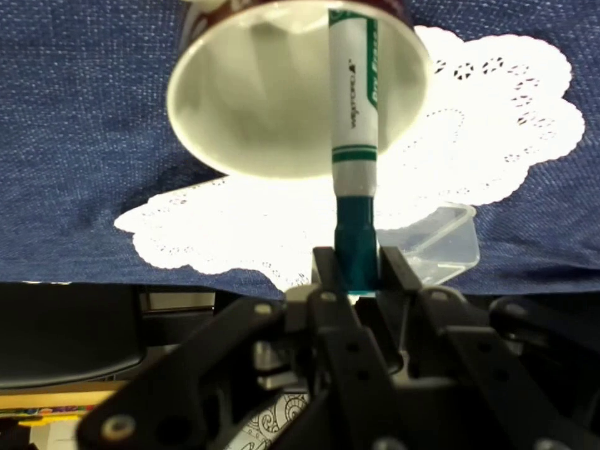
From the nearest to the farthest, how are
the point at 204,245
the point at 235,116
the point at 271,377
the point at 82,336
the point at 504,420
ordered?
1. the point at 504,420
2. the point at 271,377
3. the point at 235,116
4. the point at 204,245
5. the point at 82,336

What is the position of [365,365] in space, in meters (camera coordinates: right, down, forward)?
(0.013, 0.028, 0.093)

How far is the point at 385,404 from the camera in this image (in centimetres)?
8.0

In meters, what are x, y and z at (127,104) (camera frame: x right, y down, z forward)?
(-0.106, -0.074, 0.275)

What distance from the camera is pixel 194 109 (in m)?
0.171

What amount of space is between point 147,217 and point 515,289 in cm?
51.2

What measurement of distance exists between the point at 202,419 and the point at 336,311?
0.153 ft

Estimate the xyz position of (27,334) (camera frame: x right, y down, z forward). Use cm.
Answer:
(-45.5, 18.3, 73.9)

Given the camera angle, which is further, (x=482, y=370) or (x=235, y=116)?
(x=235, y=116)

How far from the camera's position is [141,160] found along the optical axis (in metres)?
0.328

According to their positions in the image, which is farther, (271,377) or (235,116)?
(235,116)

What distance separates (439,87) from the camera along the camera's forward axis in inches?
11.22

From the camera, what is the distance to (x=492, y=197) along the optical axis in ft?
1.387

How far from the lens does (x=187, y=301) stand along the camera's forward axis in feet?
5.521

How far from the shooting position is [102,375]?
778 mm

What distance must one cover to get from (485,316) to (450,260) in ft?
1.016

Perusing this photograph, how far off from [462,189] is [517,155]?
0.059 meters

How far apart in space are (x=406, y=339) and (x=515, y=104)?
0.223 m

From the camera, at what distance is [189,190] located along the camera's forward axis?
342 mm

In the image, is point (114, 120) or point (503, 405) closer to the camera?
point (503, 405)

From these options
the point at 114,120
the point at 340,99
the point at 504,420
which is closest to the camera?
the point at 504,420

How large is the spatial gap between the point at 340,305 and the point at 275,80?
110 mm

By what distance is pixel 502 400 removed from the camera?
0.083 metres
